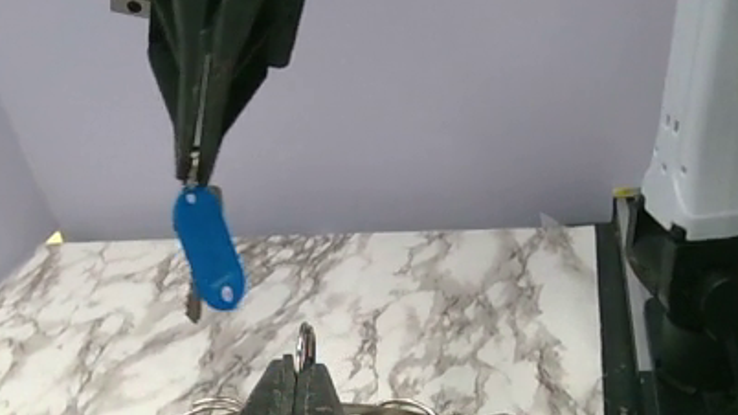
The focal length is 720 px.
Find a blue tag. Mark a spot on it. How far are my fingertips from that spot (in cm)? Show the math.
Where the fingertips would meet: at (298, 382), depth ≈ 14.9 cm
Blue tag: at (201, 226), depth ≈ 26.0 cm
Ahead = object depth - fingertip depth = 26.0 - 14.9 = 11.1 cm
Right of the fingertips ≈ -4.0 cm
Down from the fingertips ≈ -4.2 cm
Total distance = √(ahead² + right² + down²) = √(11.1² + (-4.0)² + (-4.2)²) = 12.5 cm
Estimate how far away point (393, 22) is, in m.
0.745
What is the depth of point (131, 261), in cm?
89.3
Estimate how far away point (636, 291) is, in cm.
65.6
